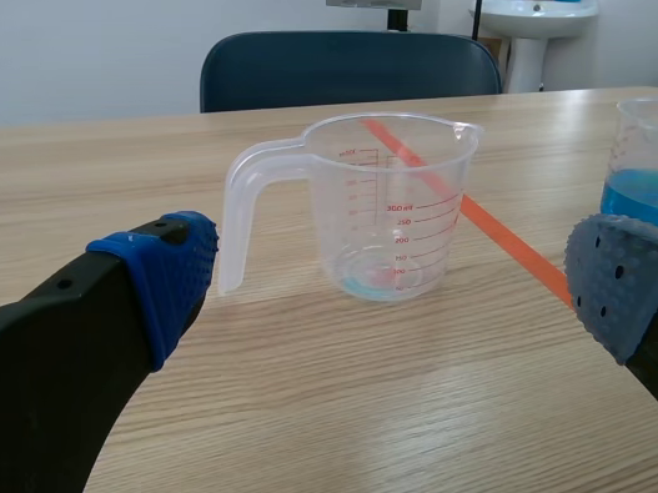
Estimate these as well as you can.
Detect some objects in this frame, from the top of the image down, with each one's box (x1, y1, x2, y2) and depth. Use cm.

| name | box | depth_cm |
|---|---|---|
| dark blue chair | [201, 31, 502, 112] | 66.5 |
| clear plastic measuring cup | [219, 114, 482, 301] | 22.8 |
| orange tape strip | [362, 119, 573, 308] | 31.8 |

